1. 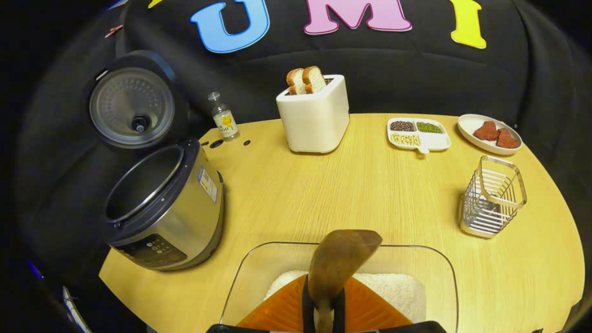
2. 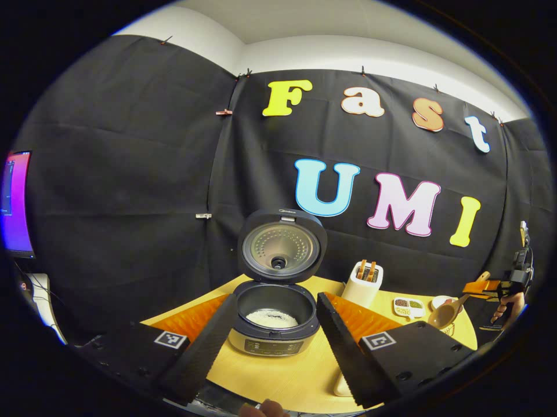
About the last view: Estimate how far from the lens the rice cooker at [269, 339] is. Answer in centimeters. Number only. 28.1
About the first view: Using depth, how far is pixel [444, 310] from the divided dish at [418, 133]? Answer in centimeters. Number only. 45.0
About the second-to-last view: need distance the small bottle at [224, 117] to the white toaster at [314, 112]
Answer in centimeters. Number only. 34.6
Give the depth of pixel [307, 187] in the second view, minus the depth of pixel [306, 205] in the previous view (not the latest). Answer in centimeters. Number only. 57.6
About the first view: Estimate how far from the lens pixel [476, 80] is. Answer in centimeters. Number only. 49.8
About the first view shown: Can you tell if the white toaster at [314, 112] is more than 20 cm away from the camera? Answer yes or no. Yes
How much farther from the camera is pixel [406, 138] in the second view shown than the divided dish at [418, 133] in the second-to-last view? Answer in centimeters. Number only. 26.4
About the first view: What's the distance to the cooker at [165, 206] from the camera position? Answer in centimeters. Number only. 22.7
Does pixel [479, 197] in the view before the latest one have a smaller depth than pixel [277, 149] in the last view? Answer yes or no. Yes
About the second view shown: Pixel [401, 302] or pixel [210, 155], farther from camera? pixel [210, 155]
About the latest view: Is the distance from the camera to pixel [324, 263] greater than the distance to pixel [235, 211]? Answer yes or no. No
